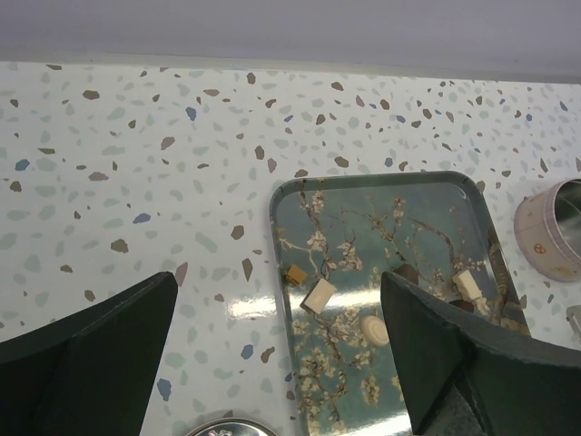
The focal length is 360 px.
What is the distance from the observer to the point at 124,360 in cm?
10.3

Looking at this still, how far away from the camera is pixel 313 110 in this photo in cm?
50.3

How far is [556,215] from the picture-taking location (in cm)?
51.9

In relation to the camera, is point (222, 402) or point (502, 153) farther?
point (502, 153)

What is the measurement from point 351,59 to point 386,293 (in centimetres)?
50.3

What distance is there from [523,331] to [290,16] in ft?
1.66

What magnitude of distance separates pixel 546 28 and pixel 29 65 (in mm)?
752

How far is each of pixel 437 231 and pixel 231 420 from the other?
33.8cm

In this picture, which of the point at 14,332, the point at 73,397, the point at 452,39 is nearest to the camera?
the point at 73,397

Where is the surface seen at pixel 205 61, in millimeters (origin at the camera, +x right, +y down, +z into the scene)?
(-128, -225, 497)

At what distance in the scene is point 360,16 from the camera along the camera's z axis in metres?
0.48

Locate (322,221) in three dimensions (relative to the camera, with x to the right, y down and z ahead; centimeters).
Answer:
(3.3, 0.0, 44.4)

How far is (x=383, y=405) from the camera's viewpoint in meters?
0.39

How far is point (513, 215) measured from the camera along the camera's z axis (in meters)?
0.52

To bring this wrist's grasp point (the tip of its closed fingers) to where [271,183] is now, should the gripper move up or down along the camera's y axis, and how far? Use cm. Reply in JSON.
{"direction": "up", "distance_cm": 7.1}

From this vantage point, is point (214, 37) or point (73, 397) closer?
point (73, 397)

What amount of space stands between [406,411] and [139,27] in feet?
1.85

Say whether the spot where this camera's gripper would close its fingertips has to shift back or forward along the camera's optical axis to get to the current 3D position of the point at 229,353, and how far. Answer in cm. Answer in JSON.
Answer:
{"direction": "forward", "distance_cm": 22.7}

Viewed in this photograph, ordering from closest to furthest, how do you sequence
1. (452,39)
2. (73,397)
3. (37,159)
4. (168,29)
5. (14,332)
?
(73,397)
(14,332)
(37,159)
(168,29)
(452,39)

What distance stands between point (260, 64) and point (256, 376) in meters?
0.42

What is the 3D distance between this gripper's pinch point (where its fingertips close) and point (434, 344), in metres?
0.07

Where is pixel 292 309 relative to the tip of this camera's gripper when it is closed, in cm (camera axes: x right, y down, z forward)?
(0.4, 7.5, 25.2)

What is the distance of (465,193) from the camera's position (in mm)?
507

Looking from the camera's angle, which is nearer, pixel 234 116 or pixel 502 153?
pixel 234 116

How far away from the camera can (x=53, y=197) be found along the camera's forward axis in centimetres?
38.7

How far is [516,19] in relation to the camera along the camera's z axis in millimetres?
533

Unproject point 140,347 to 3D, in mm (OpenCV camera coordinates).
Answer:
(-50, 40, 112)
